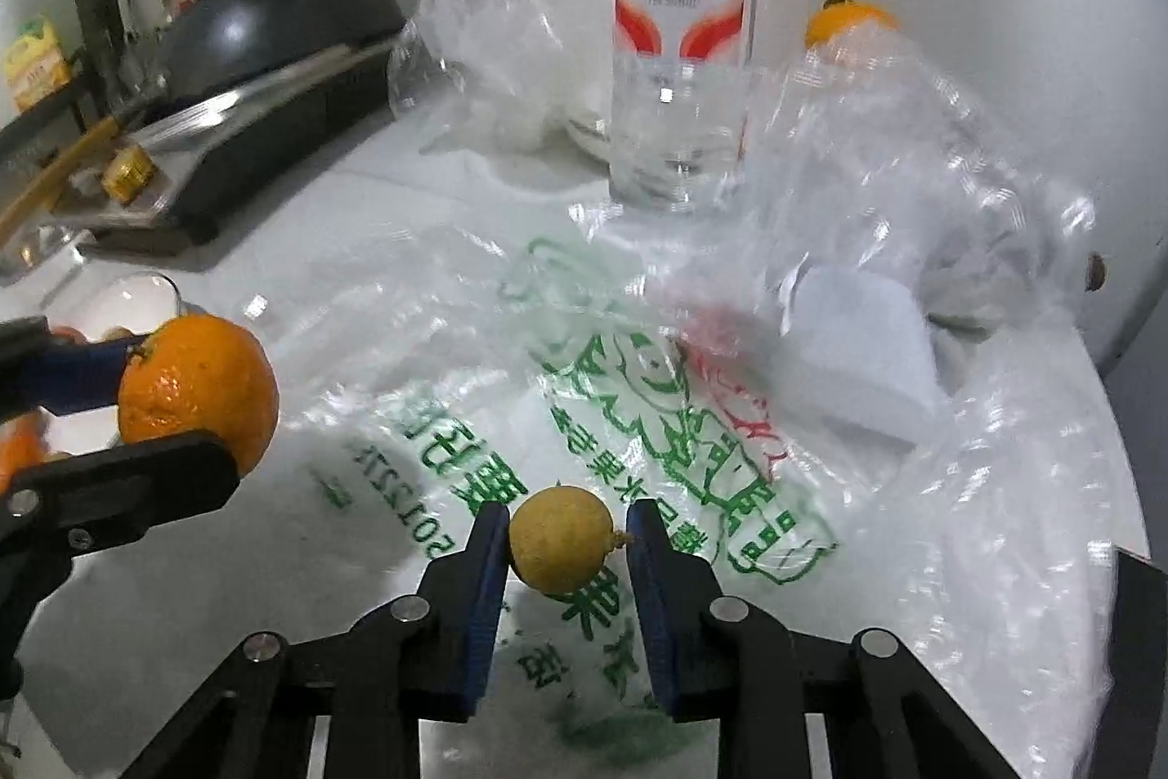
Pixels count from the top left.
Edge to edge, how wide is the small yellow fruit located at (562,539)? Approximately 2.6 cm.
which one closer to camera, the small yellow fruit located at (562,539) or the printed plastic bag located at (656,371)? The small yellow fruit.
